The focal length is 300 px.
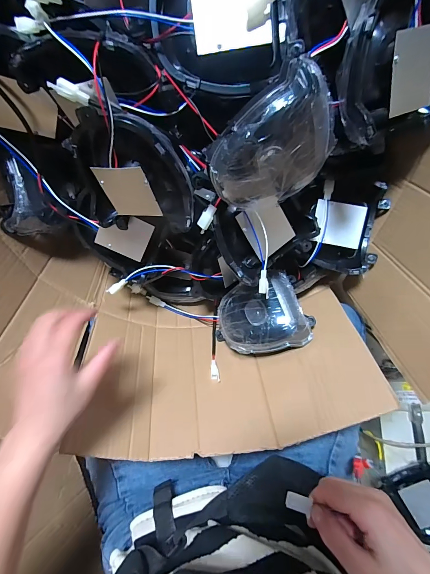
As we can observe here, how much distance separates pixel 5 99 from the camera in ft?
1.051

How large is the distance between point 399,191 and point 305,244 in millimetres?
147

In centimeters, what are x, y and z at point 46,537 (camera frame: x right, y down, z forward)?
(-23.0, 34.2, 40.6)

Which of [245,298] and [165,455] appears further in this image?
[245,298]

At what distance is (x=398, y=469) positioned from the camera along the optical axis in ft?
2.016

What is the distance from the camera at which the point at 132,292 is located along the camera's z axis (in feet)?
1.849

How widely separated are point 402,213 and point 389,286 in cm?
10.2

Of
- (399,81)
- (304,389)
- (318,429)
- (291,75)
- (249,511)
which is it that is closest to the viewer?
(291,75)

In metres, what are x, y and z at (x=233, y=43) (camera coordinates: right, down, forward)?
(0.017, -0.229, 0.281)

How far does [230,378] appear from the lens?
460 millimetres

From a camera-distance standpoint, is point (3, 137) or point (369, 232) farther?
point (369, 232)

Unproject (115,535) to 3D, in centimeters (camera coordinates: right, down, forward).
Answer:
(-13.0, 32.5, 39.0)

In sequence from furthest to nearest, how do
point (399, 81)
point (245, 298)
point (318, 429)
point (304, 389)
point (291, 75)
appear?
point (245, 298)
point (304, 389)
point (318, 429)
point (399, 81)
point (291, 75)

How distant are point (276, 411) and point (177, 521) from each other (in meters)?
0.176

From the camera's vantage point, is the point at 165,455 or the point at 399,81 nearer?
the point at 399,81

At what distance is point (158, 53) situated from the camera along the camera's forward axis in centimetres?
29.3

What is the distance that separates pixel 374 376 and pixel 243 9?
423mm

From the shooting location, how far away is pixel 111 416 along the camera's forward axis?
0.378 meters

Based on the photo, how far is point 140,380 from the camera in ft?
1.425

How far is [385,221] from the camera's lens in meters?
0.433

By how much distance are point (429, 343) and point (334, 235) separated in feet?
0.603

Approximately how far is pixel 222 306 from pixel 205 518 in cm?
28.2

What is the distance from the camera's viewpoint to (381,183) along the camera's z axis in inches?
16.50
